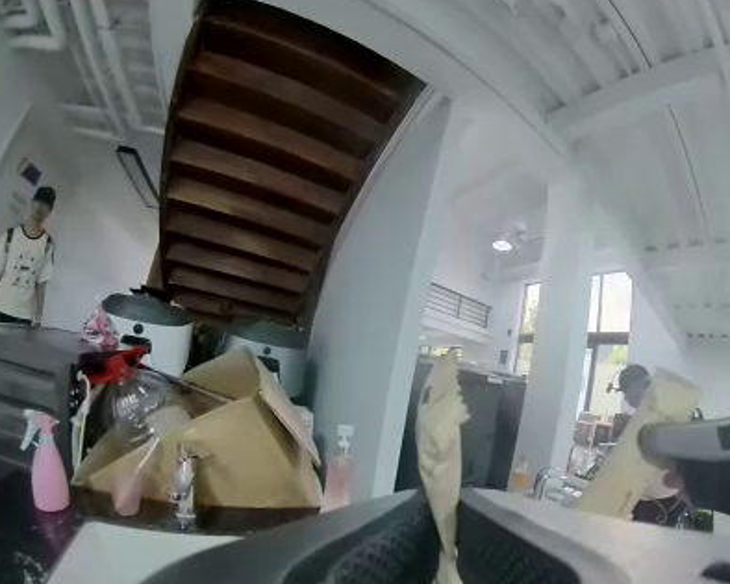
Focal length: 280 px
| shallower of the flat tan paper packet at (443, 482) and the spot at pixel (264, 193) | The flat tan paper packet at (443, 482). |
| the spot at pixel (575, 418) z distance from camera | 1.12 meters. |
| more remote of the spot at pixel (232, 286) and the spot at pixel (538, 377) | The spot at pixel (232, 286). |
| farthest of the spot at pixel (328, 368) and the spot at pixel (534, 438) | The spot at pixel (328, 368). |
